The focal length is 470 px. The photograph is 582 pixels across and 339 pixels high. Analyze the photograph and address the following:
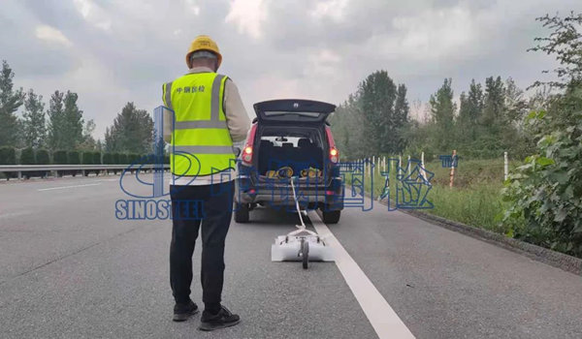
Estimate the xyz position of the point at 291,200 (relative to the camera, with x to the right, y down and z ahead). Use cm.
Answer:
(1, 53, 786)

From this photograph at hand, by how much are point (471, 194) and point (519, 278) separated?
668 cm

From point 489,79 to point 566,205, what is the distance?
3119 inches

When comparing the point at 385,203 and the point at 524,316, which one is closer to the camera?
the point at 524,316

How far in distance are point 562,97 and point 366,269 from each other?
346 cm

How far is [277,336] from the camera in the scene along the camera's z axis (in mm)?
3002

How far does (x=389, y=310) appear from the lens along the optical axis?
352cm

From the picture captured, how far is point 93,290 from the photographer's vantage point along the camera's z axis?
13.2 feet

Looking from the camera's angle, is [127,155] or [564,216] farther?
[127,155]

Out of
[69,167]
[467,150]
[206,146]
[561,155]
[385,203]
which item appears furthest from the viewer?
[467,150]

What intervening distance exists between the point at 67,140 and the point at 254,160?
265ft

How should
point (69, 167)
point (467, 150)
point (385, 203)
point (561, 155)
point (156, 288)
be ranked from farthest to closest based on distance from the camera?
point (467, 150), point (69, 167), point (385, 203), point (561, 155), point (156, 288)

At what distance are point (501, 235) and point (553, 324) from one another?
348 cm

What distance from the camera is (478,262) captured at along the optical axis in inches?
208

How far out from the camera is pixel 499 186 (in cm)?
1198

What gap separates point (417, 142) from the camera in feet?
212

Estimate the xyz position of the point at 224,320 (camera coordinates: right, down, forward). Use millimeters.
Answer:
(-457, 1037, 3203)

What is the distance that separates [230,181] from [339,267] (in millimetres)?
2106

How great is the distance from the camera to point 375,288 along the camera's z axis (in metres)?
4.15

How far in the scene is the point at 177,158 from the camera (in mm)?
3303

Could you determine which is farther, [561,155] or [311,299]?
[561,155]

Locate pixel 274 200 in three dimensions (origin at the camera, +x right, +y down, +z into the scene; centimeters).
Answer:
(-27, 52, 786)

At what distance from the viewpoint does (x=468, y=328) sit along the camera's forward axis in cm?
315
